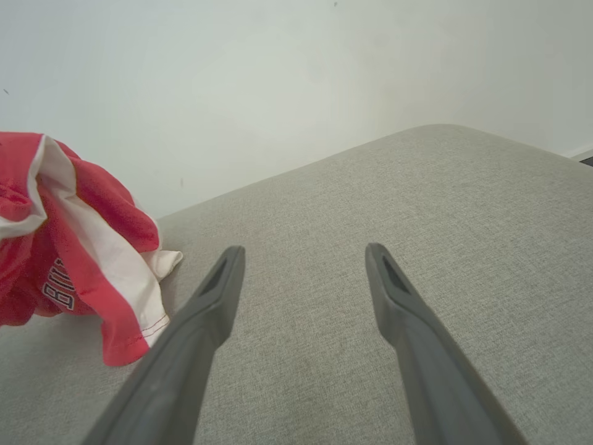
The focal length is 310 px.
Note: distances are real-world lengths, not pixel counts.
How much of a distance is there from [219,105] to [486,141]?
464mm

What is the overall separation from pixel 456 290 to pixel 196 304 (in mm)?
177

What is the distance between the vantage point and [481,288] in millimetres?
190

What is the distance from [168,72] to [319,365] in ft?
1.91

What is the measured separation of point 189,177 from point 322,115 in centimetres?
30.1

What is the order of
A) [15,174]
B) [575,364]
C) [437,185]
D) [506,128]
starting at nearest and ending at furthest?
[575,364]
[15,174]
[437,185]
[506,128]

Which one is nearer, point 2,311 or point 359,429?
point 359,429

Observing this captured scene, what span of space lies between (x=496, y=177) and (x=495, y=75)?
0.49 metres

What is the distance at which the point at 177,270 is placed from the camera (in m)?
0.31

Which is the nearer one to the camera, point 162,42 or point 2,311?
point 2,311

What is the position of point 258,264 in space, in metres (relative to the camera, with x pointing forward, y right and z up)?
(0.274, -0.034, -0.038)

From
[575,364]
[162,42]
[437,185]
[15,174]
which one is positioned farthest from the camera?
[162,42]

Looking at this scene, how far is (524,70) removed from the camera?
0.64m

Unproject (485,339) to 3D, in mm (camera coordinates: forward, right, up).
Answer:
(164, 111, -68)

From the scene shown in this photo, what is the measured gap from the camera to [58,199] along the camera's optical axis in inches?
8.75

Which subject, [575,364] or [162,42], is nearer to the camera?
[575,364]

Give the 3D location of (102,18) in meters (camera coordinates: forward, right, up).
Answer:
(0.526, -0.318, 0.334)

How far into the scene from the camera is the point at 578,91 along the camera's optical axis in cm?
67.0

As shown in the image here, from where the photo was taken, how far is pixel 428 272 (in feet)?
0.70

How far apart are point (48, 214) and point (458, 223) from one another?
12.30 inches

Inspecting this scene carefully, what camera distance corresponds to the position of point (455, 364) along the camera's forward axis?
59 millimetres

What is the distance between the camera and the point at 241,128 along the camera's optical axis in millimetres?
626

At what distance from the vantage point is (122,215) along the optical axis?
0.884 ft
